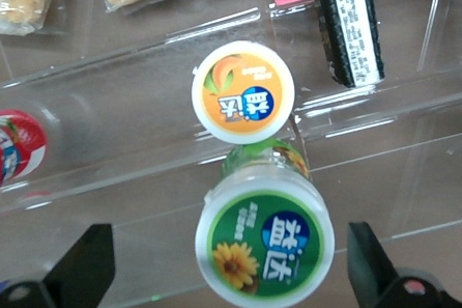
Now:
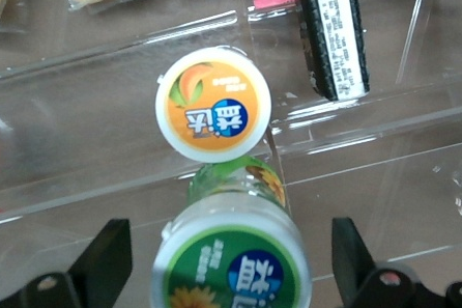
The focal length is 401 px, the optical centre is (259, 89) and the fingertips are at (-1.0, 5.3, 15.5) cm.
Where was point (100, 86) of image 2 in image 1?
[137, 80]
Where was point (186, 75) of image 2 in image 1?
[219, 66]
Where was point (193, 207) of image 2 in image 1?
[229, 178]
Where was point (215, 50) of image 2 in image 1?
[243, 43]
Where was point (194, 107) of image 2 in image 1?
[226, 94]
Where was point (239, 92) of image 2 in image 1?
[266, 80]
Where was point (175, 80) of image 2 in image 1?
[208, 70]
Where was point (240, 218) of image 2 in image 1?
[271, 184]
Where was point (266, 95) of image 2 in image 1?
[290, 83]
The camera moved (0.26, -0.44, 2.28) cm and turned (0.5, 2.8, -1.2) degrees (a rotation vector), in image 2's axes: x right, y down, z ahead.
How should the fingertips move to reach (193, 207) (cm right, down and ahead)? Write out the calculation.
Same point in image 1: (229, 178)
Lens distortion: small
Without the rotation = (229, 178) rotated by (-0.5, -2.8, 1.2) degrees = (207, 181)
Shift in y = 181 - 207 = -26 px
Pixels from centre = 181 - 89 = 92 px
Depth = (focal length * move down - pixels from centre * move ahead) / shift = (401 * (-0.44) - 92 * 2.28) / (-26) = (-176.44 - 209.76) / (-26) = -386.2 / (-26) = 14.9 cm
Right of the camera = (x - centre x) * depth / focal length = (193 - 259) * 14.9 / 401 = -2.5 cm
Down from the camera = (y - centre y) * depth / focal length = (207 - 89) * 14.9 / 401 = 4.4 cm
From the fingertips = (right, down, depth) - fingertips = (-2.5, 4.4, 14.9) - (-1.0, 5.3, 15.5) = (-1.5, -0.9, -0.6) cm
Between the fingers? maybe
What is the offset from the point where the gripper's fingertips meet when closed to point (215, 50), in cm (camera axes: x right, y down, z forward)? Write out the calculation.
Same point in image 1: (243, 43)
Lens distortion: small
Without the rotation = (243, 43) rotated by (-0.5, -2.8, 1.2) degrees = (224, 46)
Shift in x = 224 - 215 = 9 px, too small to triangulate
Depth: about 18.6 cm
Right of the camera = (x - centre x) * depth / focal length = (215 - 259) * 18.6 / 401 = -2.0 cm
Down from the camera = (y - centre y) * depth / focal length = (50 - 89) * 18.6 / 401 = -1.8 cm
From the fingertips = (right, down, depth) - fingertips = (-2.0, -1.8, 18.6) - (-1.0, 5.3, 15.5) = (-1.0, -7.1, 3.1) cm
Between the fingers? no
